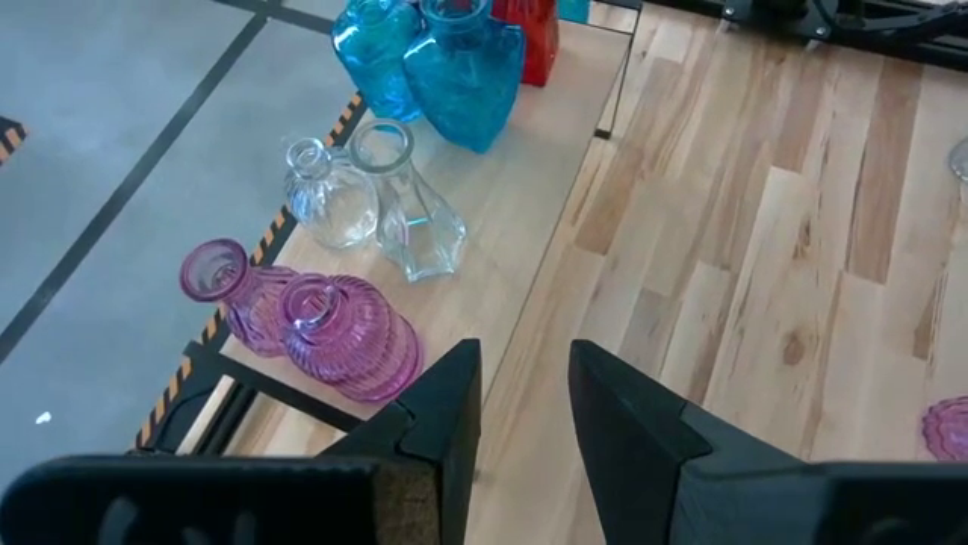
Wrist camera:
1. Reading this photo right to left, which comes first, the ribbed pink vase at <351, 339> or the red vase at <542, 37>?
The red vase
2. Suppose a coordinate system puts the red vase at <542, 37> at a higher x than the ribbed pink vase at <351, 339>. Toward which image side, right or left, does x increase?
Right
